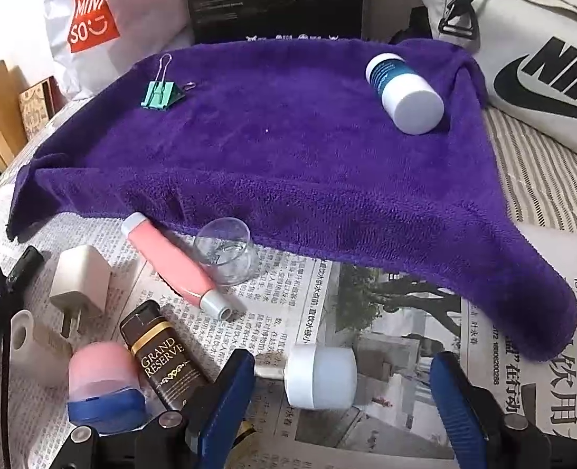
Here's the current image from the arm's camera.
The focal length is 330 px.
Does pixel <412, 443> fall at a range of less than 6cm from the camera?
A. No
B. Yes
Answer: A
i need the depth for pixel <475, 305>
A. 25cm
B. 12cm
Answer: B
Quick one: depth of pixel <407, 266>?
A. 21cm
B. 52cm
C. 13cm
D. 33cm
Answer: C
